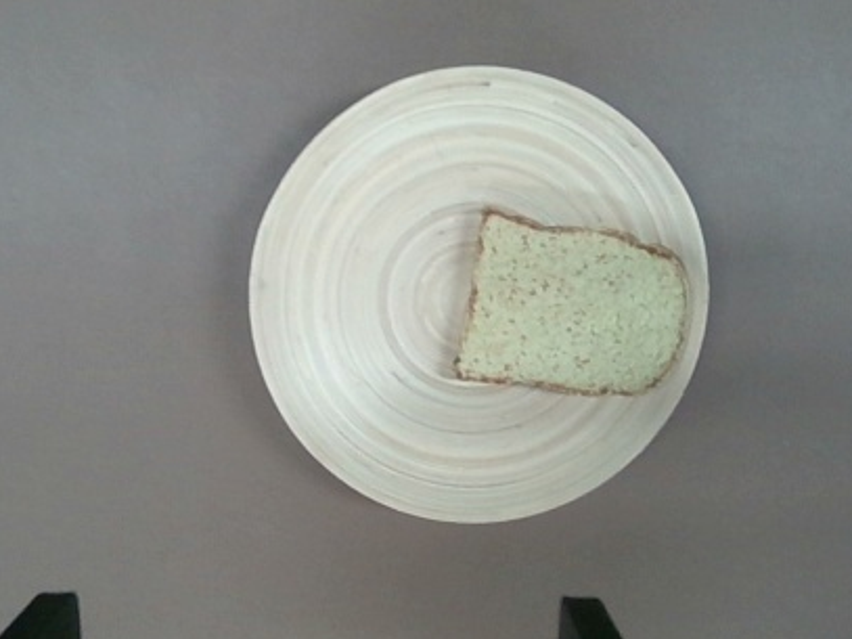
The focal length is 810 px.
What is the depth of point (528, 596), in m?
0.614
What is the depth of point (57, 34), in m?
0.536
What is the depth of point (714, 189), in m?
0.565
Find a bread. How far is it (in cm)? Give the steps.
Pixel: (576, 309)
Edge pixels: (471, 293), (684, 330)
Size in pixels = sqrt((684 - 471)^2 + (330 - 293)^2) = 216 px
True size ≈ 14.0 cm
Depth = focal length * true size / size in pixels = 810 * 14.0 / 216 = 52.5 cm
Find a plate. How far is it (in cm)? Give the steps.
Pixel: (371, 223)
Edge pixels: (316, 457), (640, 132)
Size in pixels = sqrt((640 - 316)^2 + (457 - 132)^2) = 459 px
True size ≈ 30.2 cm
Depth = focal length * true size / size in pixels = 810 * 30.2 / 459 = 53.3 cm
